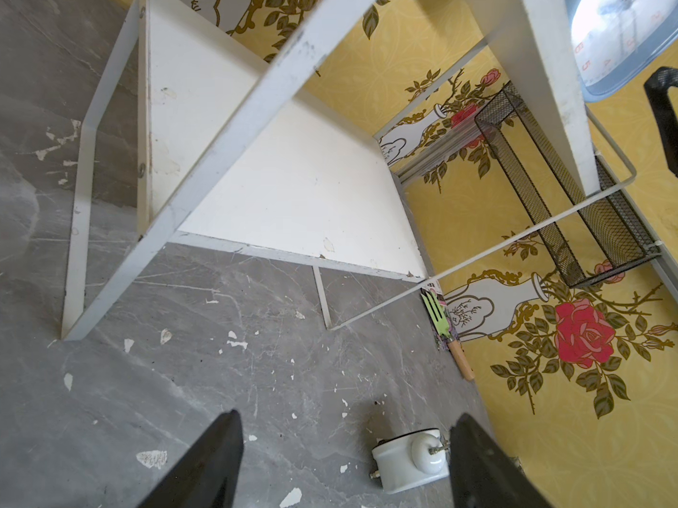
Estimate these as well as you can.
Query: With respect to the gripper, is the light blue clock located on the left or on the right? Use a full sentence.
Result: To reach the light blue clock, the hand has to go right.
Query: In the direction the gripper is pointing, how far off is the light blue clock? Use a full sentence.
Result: Only counting the approach direction, the light blue clock is forward of the fingertip plane by 174mm.
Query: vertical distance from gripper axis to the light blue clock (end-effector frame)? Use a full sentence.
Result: For the arm to point straight at the light blue clock, its up/down shift in the gripper's own frame is 121mm up.
